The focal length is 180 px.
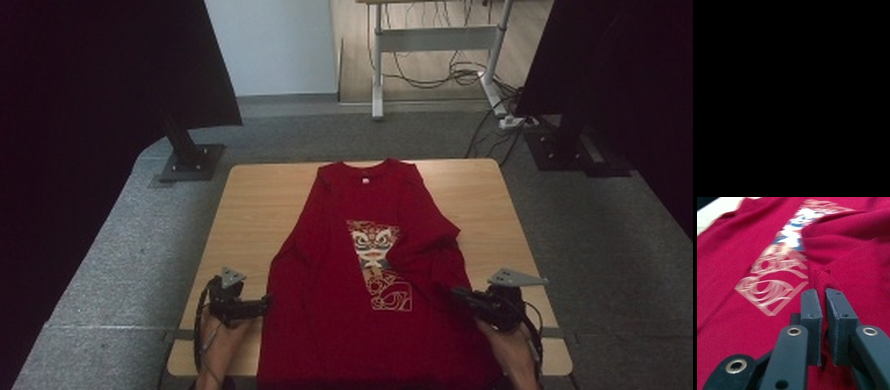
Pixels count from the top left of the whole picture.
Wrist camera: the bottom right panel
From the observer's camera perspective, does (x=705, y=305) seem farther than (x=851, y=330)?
Yes

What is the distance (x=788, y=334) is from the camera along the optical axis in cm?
7.3

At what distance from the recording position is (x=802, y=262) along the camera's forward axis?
23.0cm

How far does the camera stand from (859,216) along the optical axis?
0.206 metres

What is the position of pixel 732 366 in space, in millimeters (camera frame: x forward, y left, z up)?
(62, 21, -25)

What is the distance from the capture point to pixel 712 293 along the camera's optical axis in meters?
0.247

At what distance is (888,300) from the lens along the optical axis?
16.1 centimetres

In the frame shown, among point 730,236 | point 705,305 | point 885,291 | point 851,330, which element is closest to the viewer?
point 851,330

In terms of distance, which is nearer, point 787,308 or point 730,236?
point 787,308

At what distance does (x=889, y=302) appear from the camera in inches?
6.29

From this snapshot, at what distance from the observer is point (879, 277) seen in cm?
17.5

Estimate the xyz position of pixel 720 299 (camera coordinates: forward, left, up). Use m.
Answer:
(0.233, 0.095, -0.008)

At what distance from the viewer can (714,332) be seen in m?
0.202

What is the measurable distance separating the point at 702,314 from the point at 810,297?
0.563ft

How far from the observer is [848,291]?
6.82 inches

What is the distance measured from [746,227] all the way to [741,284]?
0.153m

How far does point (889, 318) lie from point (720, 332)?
0.175m

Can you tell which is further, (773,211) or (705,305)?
(773,211)

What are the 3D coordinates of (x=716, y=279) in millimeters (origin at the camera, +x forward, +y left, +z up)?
(265, 113, 21)

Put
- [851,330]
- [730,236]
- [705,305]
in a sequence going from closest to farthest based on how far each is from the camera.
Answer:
[851,330] → [705,305] → [730,236]

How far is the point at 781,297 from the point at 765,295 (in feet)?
0.072

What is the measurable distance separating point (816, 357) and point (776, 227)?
27.0cm

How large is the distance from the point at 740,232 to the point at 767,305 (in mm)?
198
